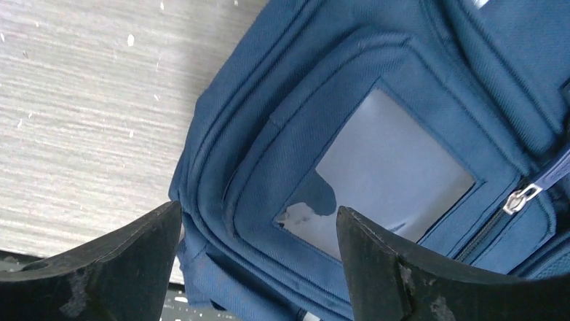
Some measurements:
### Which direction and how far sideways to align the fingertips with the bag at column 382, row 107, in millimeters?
right 60 mm

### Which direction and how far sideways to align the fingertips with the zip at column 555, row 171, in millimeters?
right 148 mm

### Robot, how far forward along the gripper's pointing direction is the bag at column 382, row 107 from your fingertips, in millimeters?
around 39 mm

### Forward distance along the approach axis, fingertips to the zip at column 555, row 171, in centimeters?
around 1.8 cm

